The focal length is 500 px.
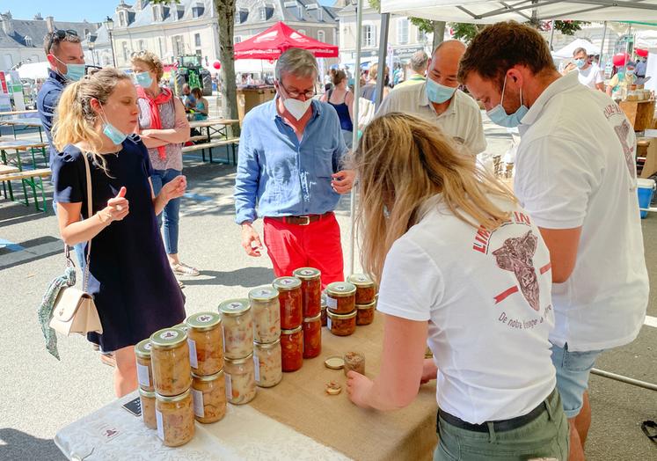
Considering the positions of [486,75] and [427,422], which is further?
[486,75]

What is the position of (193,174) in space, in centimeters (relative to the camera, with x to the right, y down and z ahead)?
(-251, -104, 927)

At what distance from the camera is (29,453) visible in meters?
2.40

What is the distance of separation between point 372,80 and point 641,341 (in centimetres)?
728

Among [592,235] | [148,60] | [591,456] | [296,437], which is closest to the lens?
[296,437]

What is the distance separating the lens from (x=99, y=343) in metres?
2.10

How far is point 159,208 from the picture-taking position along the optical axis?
235 cm

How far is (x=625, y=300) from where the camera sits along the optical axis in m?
1.61

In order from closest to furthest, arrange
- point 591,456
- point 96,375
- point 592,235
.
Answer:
point 592,235 < point 591,456 < point 96,375

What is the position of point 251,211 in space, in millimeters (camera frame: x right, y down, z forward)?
(-409, -100, 2619)

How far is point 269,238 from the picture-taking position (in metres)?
2.66

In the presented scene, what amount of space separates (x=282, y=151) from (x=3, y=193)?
282 inches

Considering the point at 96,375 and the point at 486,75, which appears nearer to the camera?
the point at 486,75

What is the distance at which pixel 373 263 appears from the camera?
129 cm

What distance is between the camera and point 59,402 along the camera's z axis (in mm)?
2797

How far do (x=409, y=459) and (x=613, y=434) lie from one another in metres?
1.83

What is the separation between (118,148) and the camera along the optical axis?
2.11 meters

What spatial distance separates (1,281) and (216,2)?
792 centimetres

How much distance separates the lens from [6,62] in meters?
63.3

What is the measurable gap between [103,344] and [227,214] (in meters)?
4.66

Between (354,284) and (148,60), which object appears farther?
(148,60)

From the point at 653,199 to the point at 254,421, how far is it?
25.1ft

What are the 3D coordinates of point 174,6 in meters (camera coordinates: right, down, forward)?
(-19.27, -28.02, 62.12)
